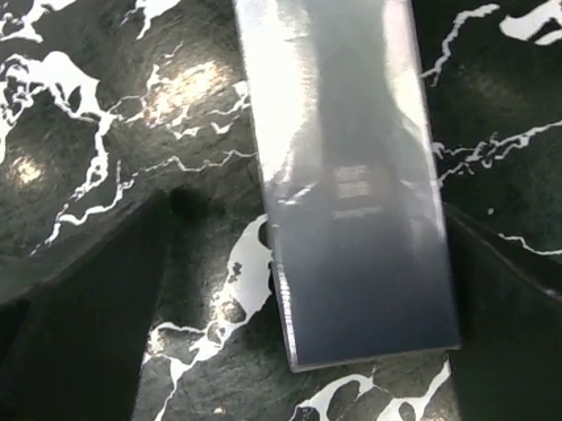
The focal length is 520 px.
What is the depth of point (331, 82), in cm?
10.8
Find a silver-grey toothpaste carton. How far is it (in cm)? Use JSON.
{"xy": [329, 21], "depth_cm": 10.8}
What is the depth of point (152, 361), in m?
0.159
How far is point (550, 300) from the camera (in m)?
0.076
